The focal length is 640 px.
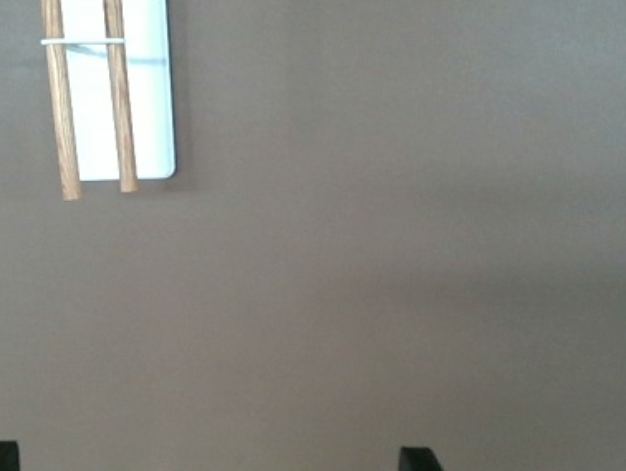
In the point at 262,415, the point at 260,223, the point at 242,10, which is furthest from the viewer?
the point at 262,415

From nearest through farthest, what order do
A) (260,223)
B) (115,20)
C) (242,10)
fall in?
(115,20)
(242,10)
(260,223)

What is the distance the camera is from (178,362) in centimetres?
65.8

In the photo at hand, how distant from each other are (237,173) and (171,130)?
76mm

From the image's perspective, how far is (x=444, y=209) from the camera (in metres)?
0.642

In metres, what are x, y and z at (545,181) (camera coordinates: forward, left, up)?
(0.642, -0.222, 0.052)

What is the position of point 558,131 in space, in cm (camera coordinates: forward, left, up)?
(63.3, -23.2, 9.8)

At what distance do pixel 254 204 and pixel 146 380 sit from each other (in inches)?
8.61

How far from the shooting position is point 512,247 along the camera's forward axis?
65.3cm

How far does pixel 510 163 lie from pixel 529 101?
2.32 inches

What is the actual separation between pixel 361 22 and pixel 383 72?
0.050 meters

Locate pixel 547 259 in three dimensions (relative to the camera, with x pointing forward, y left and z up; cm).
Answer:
(65.8, -23.0, -2.4)

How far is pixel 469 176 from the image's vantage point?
2.088ft

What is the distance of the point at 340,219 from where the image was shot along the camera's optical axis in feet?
2.092

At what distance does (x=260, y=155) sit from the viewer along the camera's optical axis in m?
0.620

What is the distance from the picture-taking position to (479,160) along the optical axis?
63.4cm

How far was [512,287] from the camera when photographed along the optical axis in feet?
2.172

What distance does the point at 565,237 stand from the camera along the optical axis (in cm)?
65.5

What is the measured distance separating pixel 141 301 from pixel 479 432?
1.245ft

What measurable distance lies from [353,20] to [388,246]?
21.7 centimetres

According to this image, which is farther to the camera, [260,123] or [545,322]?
[545,322]

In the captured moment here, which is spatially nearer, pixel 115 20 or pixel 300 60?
pixel 115 20

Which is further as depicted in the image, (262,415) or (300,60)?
(262,415)
